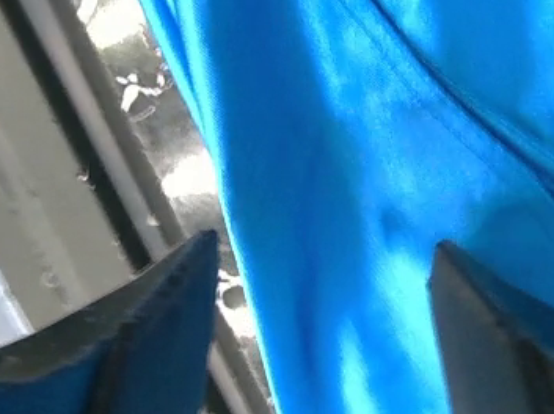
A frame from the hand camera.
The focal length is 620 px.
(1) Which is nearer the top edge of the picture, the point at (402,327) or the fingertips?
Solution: the fingertips
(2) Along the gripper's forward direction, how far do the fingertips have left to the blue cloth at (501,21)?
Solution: ~2.9 cm
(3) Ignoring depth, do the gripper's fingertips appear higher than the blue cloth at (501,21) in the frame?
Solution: no
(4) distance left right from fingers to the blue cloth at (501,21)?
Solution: 4.0 cm to the right
